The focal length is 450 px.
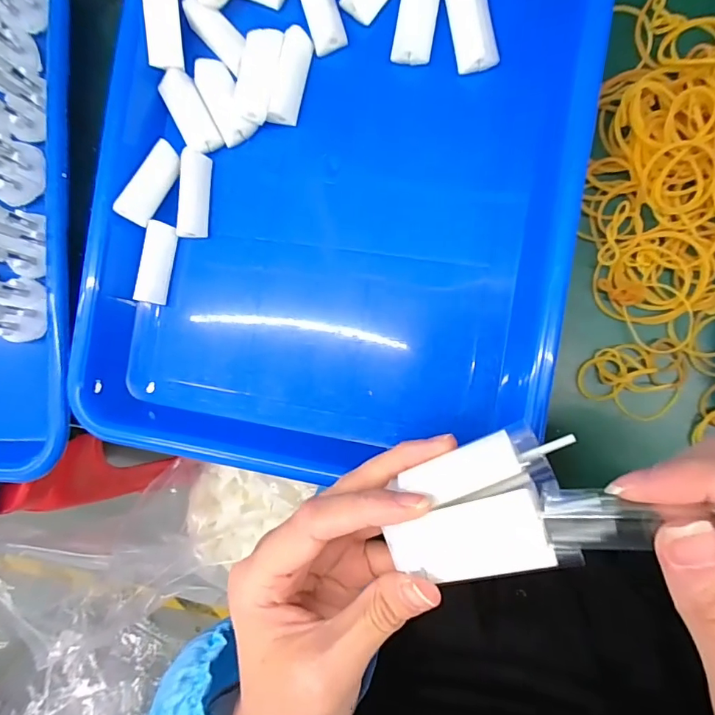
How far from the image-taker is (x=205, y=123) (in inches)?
10.15

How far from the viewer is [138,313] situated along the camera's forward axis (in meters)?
0.268

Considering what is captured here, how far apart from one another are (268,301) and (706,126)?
0.753 feet

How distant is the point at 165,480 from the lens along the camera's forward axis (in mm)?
792

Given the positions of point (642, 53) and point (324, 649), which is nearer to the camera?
point (324, 649)

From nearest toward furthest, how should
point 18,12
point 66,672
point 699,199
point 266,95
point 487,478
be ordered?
point 487,478 < point 699,199 < point 266,95 < point 18,12 < point 66,672

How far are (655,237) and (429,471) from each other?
168 mm

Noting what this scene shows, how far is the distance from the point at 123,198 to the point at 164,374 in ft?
0.321

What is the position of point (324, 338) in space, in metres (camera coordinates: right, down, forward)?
(-0.018, -0.011, 0.249)

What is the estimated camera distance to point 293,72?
0.245m

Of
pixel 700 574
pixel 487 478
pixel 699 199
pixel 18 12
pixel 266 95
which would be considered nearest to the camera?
pixel 700 574

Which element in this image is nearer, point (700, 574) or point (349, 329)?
point (700, 574)

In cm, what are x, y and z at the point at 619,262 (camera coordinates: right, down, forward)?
(13.2, -4.8, 22.9)

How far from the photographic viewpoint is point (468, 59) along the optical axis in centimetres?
23.5

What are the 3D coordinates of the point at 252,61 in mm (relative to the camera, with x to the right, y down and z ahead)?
(-57, -160, 245)

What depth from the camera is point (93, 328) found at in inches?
9.89

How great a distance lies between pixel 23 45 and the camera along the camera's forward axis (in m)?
0.284

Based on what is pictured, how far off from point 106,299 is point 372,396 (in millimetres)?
159

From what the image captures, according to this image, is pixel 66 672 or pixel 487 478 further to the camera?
pixel 66 672

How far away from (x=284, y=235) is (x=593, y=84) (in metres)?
0.168

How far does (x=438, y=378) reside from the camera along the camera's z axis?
0.794 ft

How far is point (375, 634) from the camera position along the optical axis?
0.531 ft
